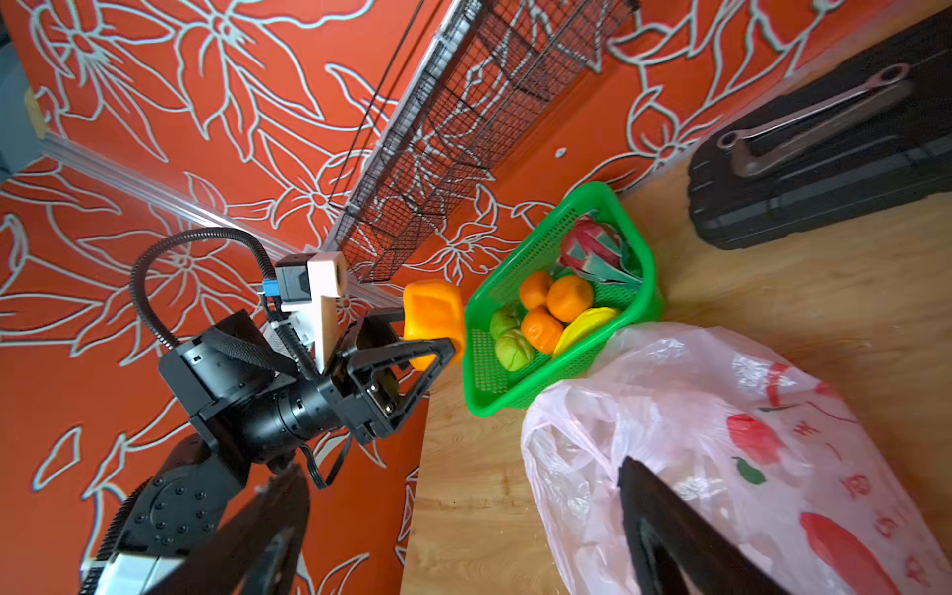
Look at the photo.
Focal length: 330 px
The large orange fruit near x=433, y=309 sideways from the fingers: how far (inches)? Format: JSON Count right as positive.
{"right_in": -0.9}

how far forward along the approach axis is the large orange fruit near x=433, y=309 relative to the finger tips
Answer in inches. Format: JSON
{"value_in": 6.7}

